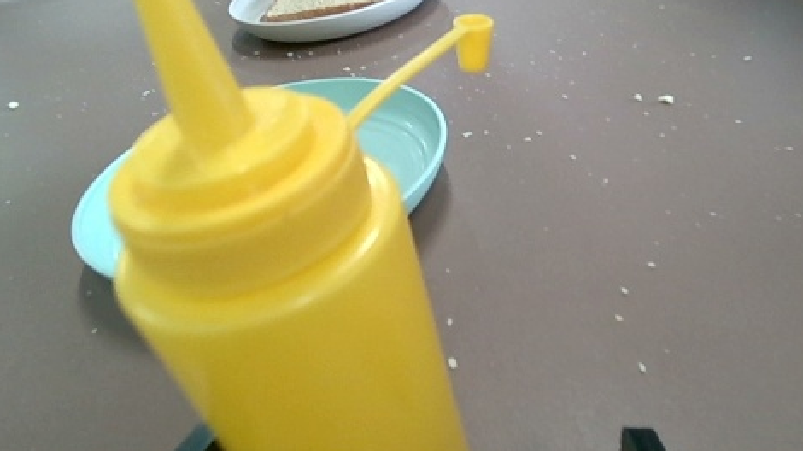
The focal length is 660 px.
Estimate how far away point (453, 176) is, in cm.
36.5
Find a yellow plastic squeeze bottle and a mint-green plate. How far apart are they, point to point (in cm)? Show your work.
Yellow plastic squeeze bottle: at (270, 279), depth ≈ 9.0 cm
Mint-green plate: at (402, 134), depth ≈ 39.0 cm
Difference across the image ≈ 5.2 cm
Depth difference = 39.0 − 9.0 = 30.0 cm
Distance = √(difference across the image² + depth difference²) = √(5.2² + 30.0²) = 30.4 cm
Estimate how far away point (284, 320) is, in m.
0.092
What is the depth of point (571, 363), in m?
0.246
